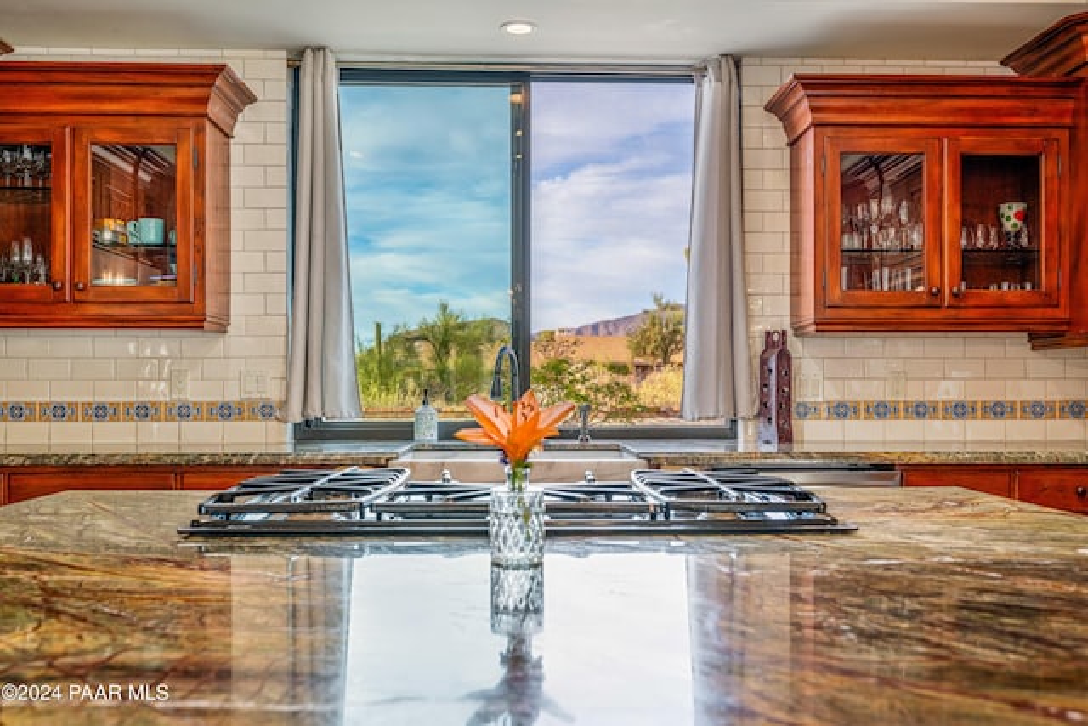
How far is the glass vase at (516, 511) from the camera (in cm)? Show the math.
Opposite edges: (508, 466), (508, 569)
Real span ~ 12.1 cm
Apparent span = 569 - 466 = 103 px
Focal length ~ 930 px
Depth = focal length * real span / apparent span = 930 * 12.1 / 103 = 109.3 cm
